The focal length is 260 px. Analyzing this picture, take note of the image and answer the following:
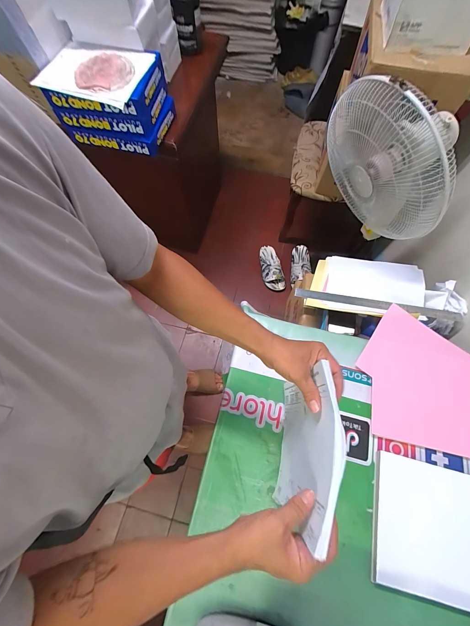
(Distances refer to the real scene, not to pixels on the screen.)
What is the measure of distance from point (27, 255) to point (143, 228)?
0.163m

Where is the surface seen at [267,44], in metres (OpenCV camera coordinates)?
(0.253, -2.080, 2.016)

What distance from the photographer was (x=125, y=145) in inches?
31.87

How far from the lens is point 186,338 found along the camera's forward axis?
1.445m

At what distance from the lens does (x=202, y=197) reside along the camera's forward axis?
1.160 meters

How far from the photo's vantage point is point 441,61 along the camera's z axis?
71.0 cm

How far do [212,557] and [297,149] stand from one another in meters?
1.570

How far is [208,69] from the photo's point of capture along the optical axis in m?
0.994

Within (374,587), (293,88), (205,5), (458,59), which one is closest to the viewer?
(374,587)

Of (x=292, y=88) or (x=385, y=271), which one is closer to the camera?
(x=385, y=271)

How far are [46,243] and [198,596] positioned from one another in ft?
2.104

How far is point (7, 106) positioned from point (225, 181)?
1.833 m

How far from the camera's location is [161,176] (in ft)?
3.619

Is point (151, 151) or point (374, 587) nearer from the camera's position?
point (374, 587)

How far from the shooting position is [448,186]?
61.5 cm

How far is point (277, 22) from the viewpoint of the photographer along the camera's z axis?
195.4cm

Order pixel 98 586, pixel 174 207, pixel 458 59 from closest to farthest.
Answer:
pixel 98 586
pixel 458 59
pixel 174 207

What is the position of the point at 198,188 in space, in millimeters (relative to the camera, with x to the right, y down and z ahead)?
(-156, -536, 1133)

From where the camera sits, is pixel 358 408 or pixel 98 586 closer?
pixel 98 586

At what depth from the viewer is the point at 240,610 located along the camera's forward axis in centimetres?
47.8

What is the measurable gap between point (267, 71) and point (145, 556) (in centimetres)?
299.7

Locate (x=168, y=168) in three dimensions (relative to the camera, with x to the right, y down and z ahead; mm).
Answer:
(-273, -591, 1076)

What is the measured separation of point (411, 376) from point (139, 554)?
639 millimetres
